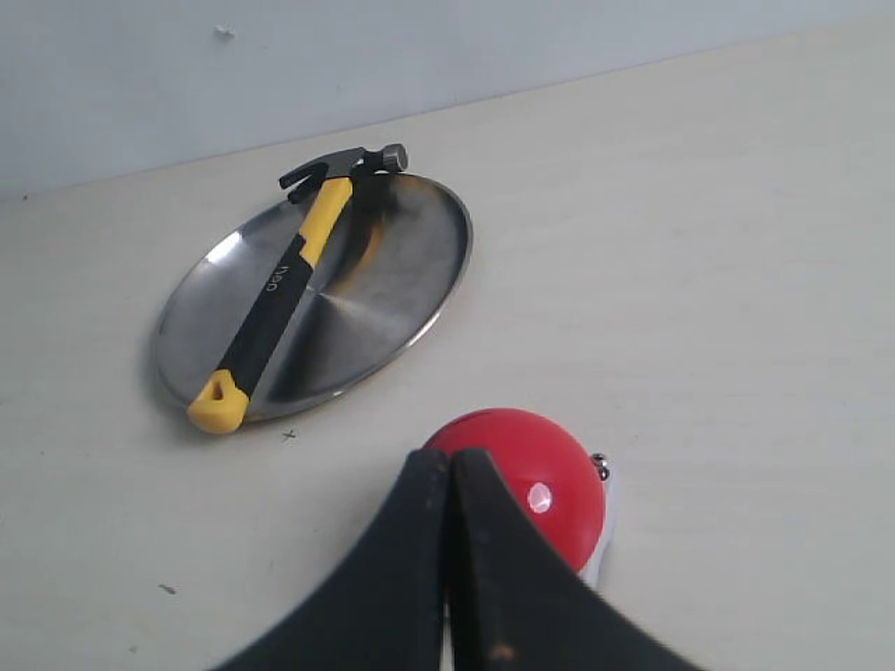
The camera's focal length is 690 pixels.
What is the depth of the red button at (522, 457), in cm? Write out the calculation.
Physical span ≈ 8.5 cm
Endpoints: (470, 414), (610, 532)
Span in the image = √((610 − 470)² + (532 − 414)²) = 183 px
Distance = focal length × physical span / span in the image = 690 × 8.5 / 183 = 32.0 cm
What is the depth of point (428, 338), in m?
0.447
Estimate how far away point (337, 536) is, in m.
0.367
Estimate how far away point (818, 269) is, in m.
0.385
